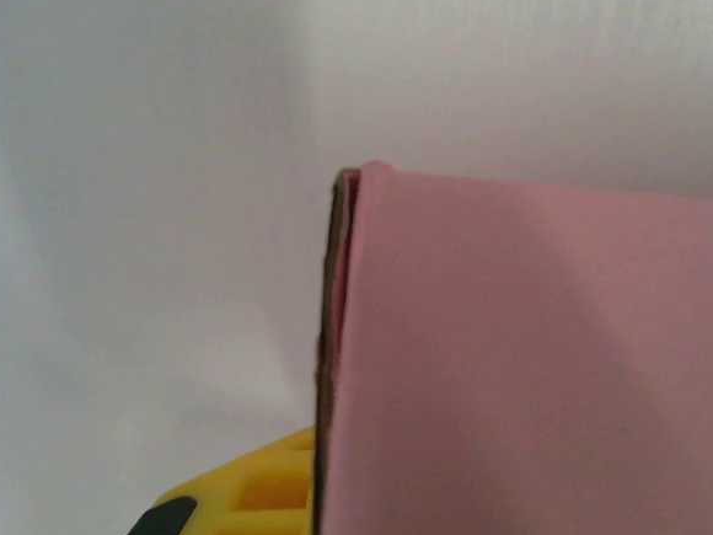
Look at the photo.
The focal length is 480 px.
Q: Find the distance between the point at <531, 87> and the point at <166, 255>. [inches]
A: 4.0 inches
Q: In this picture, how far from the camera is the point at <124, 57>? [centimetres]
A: 10.8 centimetres
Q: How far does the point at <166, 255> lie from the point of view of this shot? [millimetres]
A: 134 millimetres
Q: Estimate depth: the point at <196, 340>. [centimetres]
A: 14.9 centimetres
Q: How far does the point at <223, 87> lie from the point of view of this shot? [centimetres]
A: 10.7 centimetres
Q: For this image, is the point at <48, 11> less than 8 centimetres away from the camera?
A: no
